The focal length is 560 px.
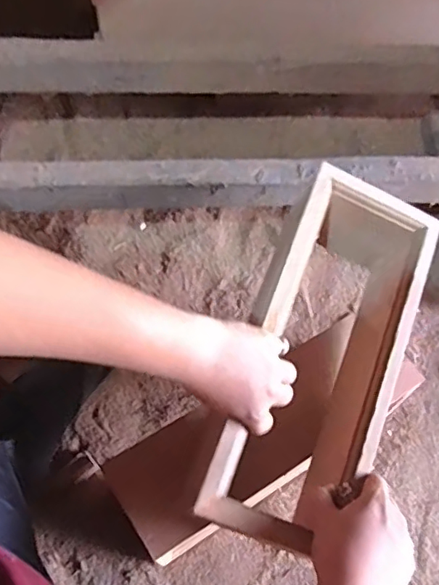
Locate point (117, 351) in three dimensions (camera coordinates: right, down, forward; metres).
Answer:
(-0.075, 0.048, 0.425)

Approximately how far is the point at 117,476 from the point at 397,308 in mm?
365

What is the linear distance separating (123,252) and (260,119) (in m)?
0.34

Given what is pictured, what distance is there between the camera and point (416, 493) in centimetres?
77.6

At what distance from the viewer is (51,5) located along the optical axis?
1.21 metres

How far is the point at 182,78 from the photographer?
0.84 metres

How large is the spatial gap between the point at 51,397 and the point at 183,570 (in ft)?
0.98

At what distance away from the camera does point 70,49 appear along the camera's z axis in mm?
808

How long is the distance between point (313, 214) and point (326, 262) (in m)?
0.32

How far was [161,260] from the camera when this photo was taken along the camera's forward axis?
92.5 cm

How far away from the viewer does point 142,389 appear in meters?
0.83

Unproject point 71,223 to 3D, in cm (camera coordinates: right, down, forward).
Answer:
(-22.7, -9.8, 92.8)

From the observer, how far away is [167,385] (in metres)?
0.84

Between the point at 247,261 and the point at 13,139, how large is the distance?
430mm

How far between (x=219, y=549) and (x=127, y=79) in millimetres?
654

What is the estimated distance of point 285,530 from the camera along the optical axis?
479 mm

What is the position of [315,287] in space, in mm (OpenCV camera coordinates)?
(158, -1, 917)

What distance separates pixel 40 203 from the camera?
0.73m
